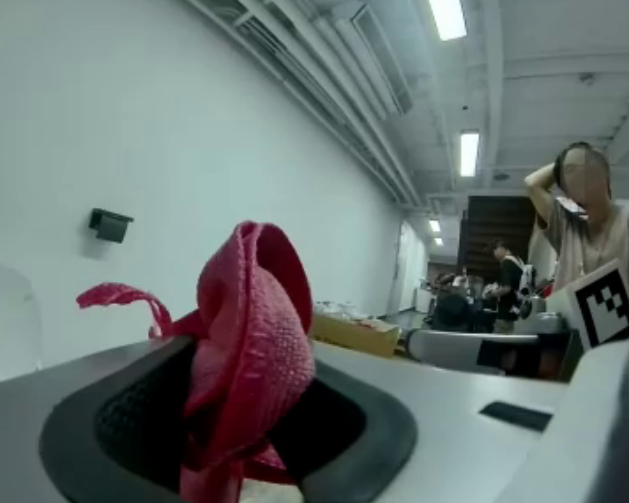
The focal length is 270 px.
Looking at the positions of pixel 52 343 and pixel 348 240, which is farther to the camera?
pixel 348 240

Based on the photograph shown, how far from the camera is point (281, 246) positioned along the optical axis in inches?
4.65

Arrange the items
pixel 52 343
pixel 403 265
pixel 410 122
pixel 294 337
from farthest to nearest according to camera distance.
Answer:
pixel 403 265 → pixel 410 122 → pixel 52 343 → pixel 294 337

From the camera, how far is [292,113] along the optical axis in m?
2.096

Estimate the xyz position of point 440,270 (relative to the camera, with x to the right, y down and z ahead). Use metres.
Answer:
(2.668, 0.446, 5.825)

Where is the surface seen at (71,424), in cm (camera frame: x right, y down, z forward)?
(-5.0, 4.3, 4.0)

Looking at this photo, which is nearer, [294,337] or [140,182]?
[294,337]

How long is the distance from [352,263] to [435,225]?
2854 mm

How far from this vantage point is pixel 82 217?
2.782 ft

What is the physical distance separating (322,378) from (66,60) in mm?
1425

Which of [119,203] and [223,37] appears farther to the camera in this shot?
[223,37]

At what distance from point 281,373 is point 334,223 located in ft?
9.480

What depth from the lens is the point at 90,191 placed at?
86.3cm

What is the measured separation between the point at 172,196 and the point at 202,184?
21.8cm

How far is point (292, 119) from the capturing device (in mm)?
2095

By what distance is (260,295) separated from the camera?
0.293 feet

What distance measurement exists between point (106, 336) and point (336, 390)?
4.652 ft

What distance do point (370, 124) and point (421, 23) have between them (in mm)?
1128

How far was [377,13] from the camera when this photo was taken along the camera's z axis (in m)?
1.563

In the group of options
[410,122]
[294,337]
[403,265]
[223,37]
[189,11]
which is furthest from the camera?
[403,265]

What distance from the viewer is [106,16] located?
703 millimetres

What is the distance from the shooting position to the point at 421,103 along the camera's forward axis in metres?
2.607

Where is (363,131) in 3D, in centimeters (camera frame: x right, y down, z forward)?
(54.8, -120.5, 265.7)
